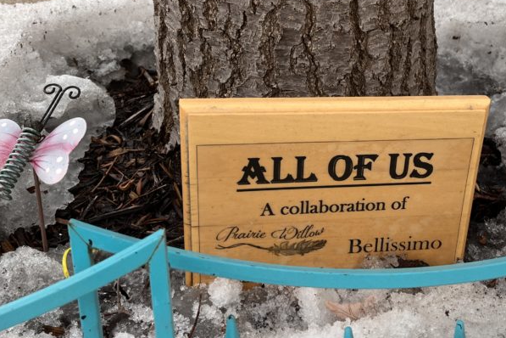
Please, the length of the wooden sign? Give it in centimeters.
29.1 cm
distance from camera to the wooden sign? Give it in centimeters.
109.9 cm
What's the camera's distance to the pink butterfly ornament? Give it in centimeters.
112.4 cm
